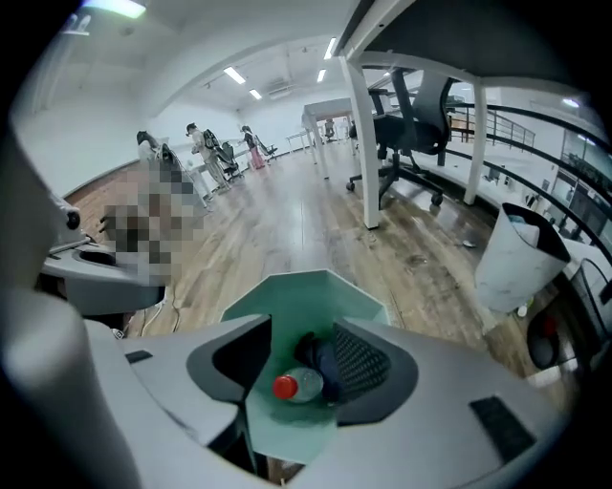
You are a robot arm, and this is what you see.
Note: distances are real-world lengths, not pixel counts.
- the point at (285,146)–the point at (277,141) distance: 32.2 cm.
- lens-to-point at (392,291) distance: 40.5 cm.
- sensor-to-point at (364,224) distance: 68.5 cm.
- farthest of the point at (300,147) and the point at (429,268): The point at (300,147).
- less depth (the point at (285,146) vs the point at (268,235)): The point at (268,235).
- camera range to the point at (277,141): 445.1 cm.
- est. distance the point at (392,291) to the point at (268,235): 71.0 cm.
